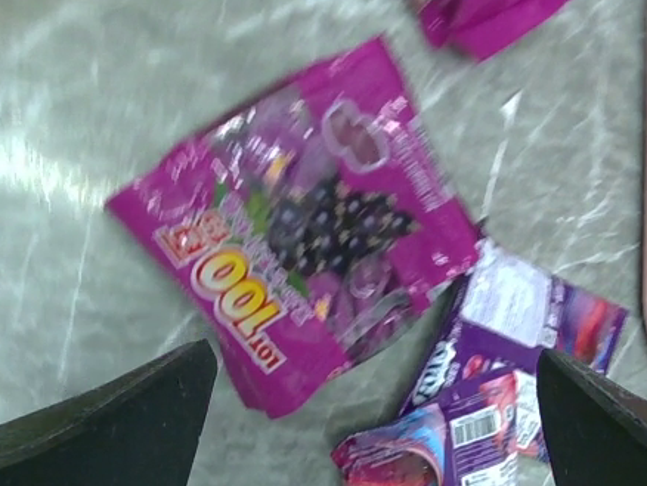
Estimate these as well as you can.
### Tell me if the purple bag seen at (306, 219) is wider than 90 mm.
yes

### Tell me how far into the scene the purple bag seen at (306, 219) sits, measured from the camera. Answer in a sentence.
The depth is 283 mm.

